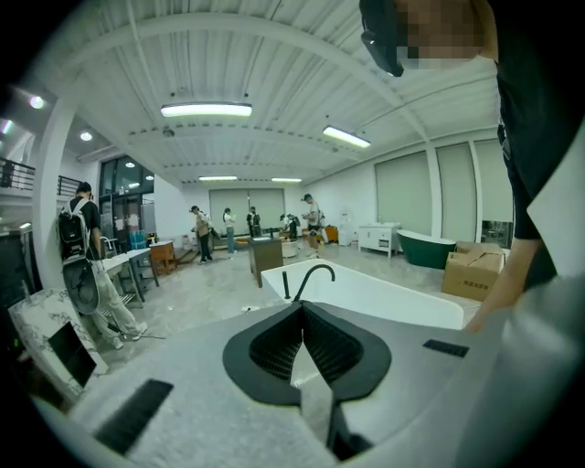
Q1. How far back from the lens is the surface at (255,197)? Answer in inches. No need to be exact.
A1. about 225in

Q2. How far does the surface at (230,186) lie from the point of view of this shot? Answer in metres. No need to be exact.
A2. about 5.45m

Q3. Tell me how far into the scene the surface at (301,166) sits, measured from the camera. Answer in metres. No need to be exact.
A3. about 4.62m

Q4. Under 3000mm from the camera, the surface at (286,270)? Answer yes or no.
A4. yes

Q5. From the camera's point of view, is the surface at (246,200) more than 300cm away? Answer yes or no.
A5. yes

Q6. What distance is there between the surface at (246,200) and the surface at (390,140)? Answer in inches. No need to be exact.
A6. about 214in

